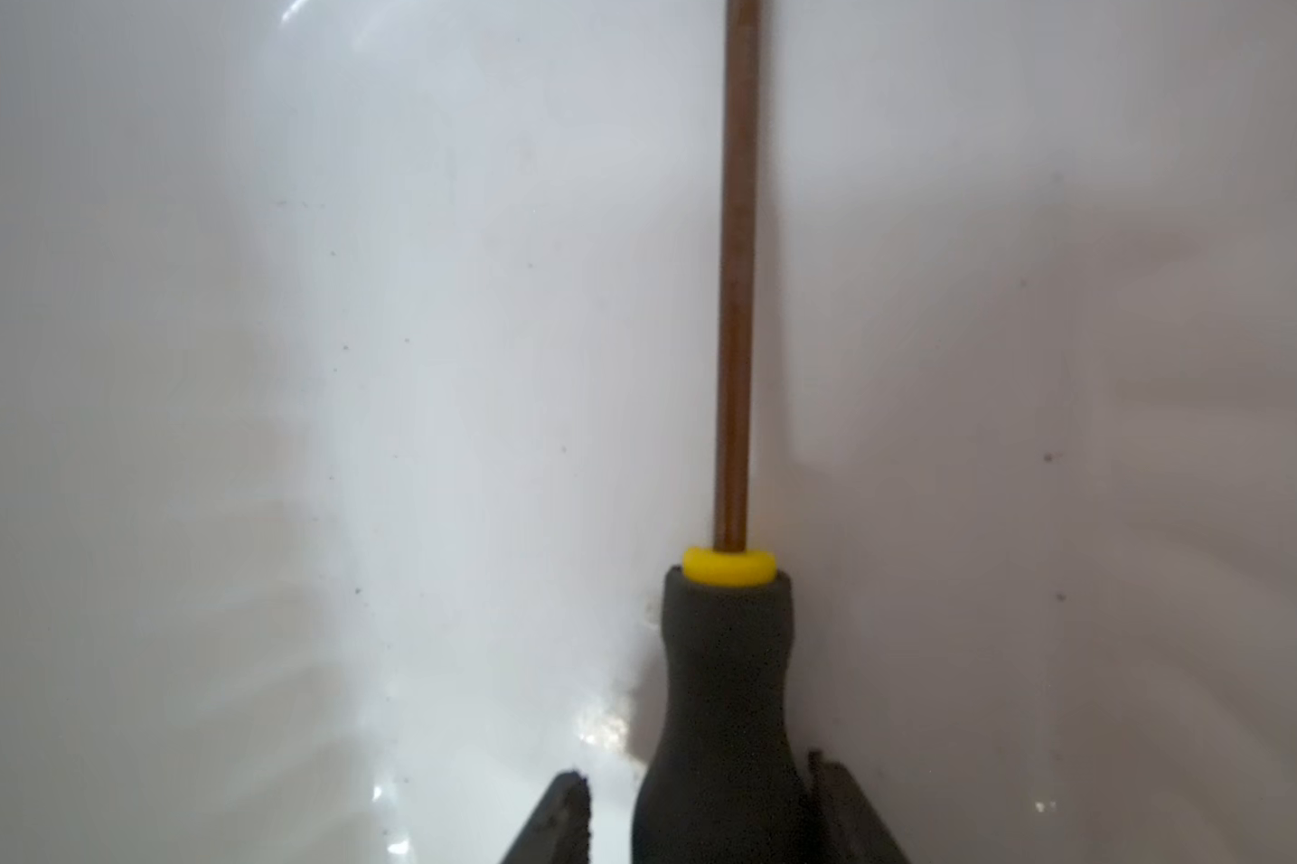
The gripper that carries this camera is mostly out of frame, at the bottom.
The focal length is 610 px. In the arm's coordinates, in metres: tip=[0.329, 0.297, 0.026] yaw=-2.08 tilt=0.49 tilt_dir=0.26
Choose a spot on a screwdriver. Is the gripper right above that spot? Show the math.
Screwdriver: pixel (720, 742)
Going straight down, the gripper lands at: (686, 819)
Gap right in the picture ~ 0.008 m
Gap up in the picture ~ 0.017 m
Picture right, in the arm's axes = (cos(yaw), sin(yaw)) = (cos(-2.08), sin(-2.08)) = (-0.487, -0.873)
Picture up, in the arm's axes = (-sin(yaw), cos(yaw)) = (0.873, -0.487)
Move = gap right * picture right + gap up * picture up = 0.008 * (-0.487, -0.873) + 0.017 * (0.873, -0.487) = (0.011, -0.015) m
Target = tip + move = (0.329, 0.297) + (0.011, -0.015) = (0.340, 0.282) m
Length of the move = sqrt(0.011**2 + (-0.015)**2) = 0.019 m
Lined up (within 0.02 m)? 0.019 < 0.02, so yes
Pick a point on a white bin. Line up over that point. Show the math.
White bin: pixel (196, 414)
Going straight down, the gripper lands at: (686, 819)
Gap right in the picture ~ -0.074 m
Gap up in the picture ~ 0.059 m
Picture right, in the arm's axes = (cos(yaw), sin(yaw)) = (cos(-2.08), sin(-2.08)) = (-0.487, -0.873)
Picture up, in the arm's axes = (-sin(yaw), cos(yaw)) = (0.873, -0.487)
Move = gap right * picture right + gap up * picture up = -0.074 * (-0.487, -0.873) + 0.059 * (0.873, -0.487) = (0.088, 0.036) m
Target = tip + move = (0.329, 0.297) + (0.088, 0.036) = (0.417, 0.333) m
Length of the move = sqrt(0.088**2 + 0.036**2) = 0.095 m
Already lined up (within 0.02 m)? 0.095 >= 0.02, so no
